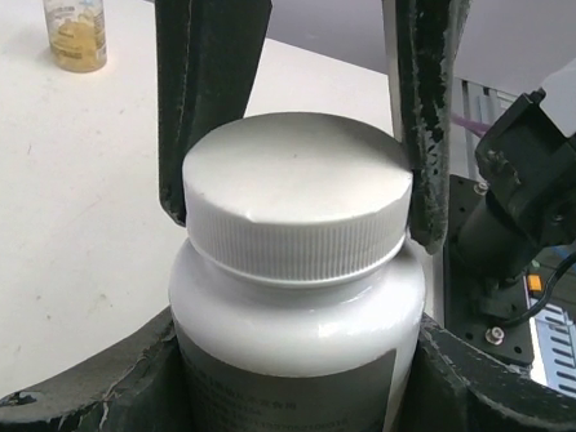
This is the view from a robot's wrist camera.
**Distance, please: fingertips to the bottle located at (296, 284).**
73 millimeters.

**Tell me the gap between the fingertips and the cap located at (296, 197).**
77 millimeters.

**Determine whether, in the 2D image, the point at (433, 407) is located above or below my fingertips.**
Below.

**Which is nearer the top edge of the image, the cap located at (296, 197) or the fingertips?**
The cap located at (296, 197).

